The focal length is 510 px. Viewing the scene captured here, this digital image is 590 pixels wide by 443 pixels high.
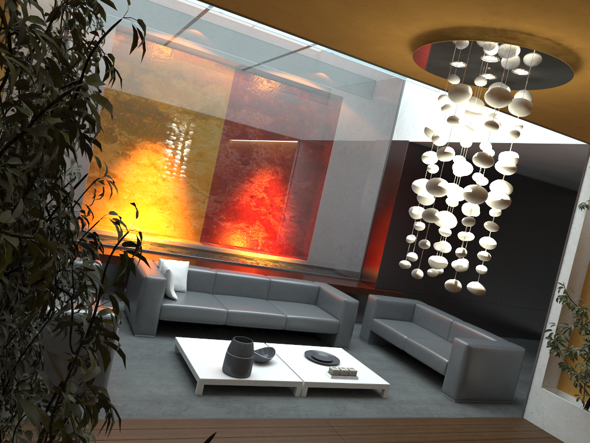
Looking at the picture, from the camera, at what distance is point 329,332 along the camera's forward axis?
643 cm

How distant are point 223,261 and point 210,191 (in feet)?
3.47

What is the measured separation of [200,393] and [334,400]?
1318 millimetres

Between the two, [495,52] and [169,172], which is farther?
[169,172]

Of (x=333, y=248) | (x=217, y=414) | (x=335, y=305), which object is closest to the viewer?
(x=217, y=414)

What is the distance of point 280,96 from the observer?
7.56m

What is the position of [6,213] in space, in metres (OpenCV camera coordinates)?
(-0.55, -0.01, 0.97)

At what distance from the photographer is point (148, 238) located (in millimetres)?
7063

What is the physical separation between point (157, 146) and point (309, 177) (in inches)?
93.1

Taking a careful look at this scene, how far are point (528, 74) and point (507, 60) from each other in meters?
0.22

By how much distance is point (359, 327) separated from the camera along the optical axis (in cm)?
796

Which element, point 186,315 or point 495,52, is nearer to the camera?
point 495,52

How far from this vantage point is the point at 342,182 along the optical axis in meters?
8.22

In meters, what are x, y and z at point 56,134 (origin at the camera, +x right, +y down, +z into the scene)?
(-0.43, -0.16, 0.92)

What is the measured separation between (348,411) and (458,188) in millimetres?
2395

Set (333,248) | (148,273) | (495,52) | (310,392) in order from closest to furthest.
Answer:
(495,52) → (310,392) → (148,273) → (333,248)

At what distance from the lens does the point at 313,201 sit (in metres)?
8.05

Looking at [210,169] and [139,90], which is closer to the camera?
[139,90]

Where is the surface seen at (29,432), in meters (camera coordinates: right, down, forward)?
(-0.76, 0.61, 1.47)

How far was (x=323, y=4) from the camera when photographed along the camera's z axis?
307cm

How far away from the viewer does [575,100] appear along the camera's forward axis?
390cm

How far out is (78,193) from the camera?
21.7ft

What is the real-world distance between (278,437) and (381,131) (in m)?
5.68
